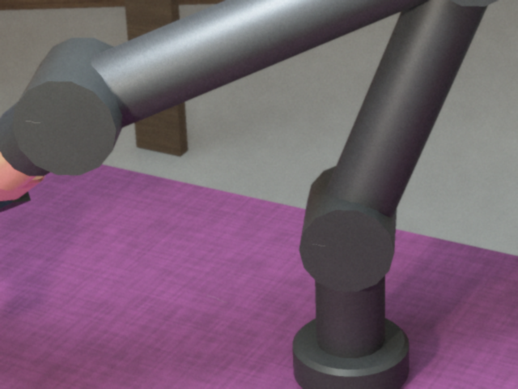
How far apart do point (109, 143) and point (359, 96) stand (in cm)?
282.6

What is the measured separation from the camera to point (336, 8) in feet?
3.732

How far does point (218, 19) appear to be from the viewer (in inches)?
44.87

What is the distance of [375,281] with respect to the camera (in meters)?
1.263

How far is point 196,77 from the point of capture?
3.743 feet

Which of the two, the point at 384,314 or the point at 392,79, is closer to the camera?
the point at 392,79

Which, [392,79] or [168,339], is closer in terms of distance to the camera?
[392,79]

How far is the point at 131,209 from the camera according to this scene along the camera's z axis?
5.379 ft

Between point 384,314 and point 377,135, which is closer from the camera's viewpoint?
point 377,135

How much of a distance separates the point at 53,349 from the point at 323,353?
25.4 cm

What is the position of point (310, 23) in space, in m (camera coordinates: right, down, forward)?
(0.037, -0.124, 1.138)

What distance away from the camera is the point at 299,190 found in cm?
348.9

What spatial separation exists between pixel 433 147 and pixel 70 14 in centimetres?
134.5

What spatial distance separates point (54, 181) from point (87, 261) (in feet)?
0.608

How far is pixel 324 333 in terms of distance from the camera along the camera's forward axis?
4.319 ft

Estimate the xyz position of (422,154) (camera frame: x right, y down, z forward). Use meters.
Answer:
(0.379, -0.093, 3.624)

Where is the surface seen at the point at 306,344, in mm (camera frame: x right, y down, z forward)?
(40, 128, 1335)

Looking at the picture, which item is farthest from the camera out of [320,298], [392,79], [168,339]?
[168,339]

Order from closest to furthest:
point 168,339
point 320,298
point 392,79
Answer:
point 392,79 < point 320,298 < point 168,339

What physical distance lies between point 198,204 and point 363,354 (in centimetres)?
38.3

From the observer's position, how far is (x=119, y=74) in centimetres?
113.6

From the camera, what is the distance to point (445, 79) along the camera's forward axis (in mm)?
1197
